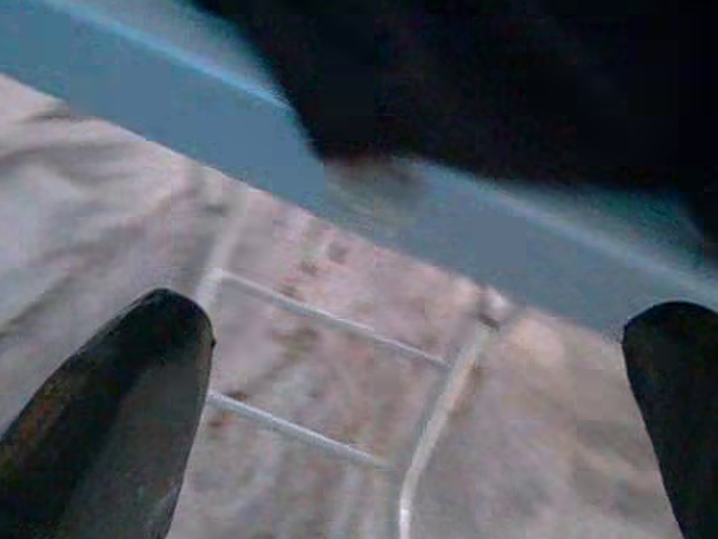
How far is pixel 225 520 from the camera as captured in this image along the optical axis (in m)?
0.870

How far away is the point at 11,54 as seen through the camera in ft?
0.812

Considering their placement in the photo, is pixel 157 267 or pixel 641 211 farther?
pixel 157 267

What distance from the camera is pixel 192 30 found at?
233 millimetres

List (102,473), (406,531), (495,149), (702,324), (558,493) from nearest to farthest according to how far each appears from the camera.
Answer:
(102,473)
(702,324)
(495,149)
(406,531)
(558,493)

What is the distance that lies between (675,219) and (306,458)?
0.812 meters

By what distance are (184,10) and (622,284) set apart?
19.0cm

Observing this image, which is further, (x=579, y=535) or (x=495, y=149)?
(x=579, y=535)

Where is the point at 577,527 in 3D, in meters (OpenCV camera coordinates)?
(0.349, 0.411, 1.003)

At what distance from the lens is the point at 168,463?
8.3 centimetres

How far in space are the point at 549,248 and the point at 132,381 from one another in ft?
0.607

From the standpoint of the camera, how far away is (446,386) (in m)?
0.791

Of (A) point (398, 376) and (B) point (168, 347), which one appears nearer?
(B) point (168, 347)

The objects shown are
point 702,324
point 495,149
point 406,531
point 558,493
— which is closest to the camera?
point 702,324

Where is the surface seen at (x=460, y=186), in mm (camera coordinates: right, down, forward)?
(35, -28, 222)

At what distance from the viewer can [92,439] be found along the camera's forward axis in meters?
0.063

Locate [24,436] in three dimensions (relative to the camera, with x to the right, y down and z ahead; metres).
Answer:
(-0.033, 0.016, 0.063)

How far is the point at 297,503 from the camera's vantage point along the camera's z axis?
0.912 meters

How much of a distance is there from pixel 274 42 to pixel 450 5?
0.200ft

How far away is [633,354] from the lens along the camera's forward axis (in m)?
0.095

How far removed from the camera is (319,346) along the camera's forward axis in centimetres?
113.1

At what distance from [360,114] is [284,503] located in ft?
2.636

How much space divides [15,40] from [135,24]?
0.170 ft
